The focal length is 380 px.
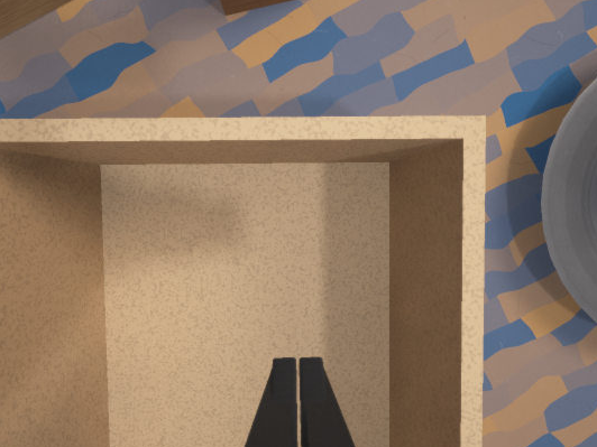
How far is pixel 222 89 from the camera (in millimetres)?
180

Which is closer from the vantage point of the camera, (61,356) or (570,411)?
(61,356)

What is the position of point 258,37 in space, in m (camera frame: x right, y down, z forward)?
(-0.019, -0.088, 0.179)

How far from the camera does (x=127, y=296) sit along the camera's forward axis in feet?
0.60

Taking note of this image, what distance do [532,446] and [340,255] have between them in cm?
13.8

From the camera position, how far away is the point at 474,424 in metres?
0.11

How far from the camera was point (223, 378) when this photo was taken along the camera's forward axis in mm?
188

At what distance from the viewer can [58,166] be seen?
0.479 ft

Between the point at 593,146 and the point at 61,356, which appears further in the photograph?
the point at 593,146

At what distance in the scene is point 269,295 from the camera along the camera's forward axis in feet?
0.61

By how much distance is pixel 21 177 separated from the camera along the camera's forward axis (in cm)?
12.6

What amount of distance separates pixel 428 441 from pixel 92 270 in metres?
0.15

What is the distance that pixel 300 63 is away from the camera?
7.09 inches

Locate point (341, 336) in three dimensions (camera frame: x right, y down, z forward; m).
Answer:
(0.021, 0.055, 0.188)

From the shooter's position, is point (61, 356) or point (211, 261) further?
point (211, 261)

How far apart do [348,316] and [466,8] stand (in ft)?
0.52

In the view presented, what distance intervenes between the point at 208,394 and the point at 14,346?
0.09 metres

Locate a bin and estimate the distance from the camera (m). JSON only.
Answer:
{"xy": [208, 289], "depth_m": 0.184}
